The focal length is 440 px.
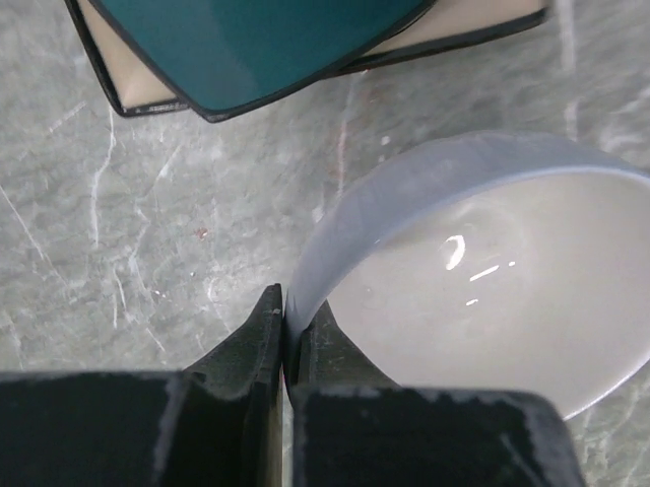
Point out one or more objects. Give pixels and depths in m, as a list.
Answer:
- cream square plate (118, 76): 0.202 m
- bowl (519, 275): 0.158 m
- teal square plate (266, 42): 0.189 m

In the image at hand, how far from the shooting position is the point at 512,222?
14.8 centimetres

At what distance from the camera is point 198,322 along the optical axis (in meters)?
0.277

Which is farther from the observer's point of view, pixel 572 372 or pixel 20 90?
pixel 20 90

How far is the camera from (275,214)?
252 millimetres

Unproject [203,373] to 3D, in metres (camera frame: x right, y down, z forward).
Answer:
(-0.021, 0.023, 0.076)

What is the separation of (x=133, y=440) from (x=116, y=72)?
0.212 m

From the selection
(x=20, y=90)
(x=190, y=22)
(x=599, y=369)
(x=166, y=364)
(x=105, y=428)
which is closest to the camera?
(x=105, y=428)

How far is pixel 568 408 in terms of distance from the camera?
0.152m

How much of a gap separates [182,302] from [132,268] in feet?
0.119

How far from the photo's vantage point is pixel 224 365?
0.268 feet

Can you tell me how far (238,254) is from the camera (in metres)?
0.261

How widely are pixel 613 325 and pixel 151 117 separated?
0.225 metres

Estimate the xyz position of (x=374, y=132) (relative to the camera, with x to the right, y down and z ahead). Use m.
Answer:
(0.026, -0.060, 0.237)

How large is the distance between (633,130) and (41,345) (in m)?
0.378

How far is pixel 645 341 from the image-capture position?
135 millimetres

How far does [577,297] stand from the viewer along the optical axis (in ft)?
0.491

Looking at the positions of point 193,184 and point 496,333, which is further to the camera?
point 193,184
